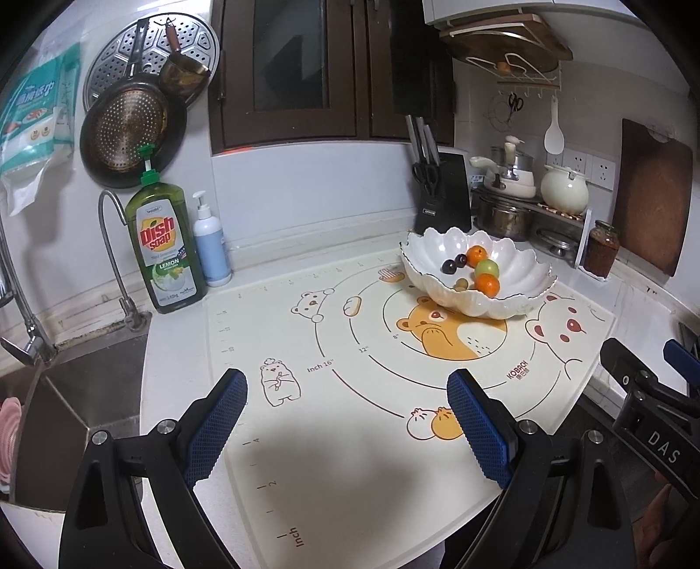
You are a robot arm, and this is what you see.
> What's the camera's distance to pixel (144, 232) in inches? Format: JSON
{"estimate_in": 13.2}
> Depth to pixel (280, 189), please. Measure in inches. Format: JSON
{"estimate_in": 21.2}
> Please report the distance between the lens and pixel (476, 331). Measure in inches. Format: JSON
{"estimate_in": 14.0}
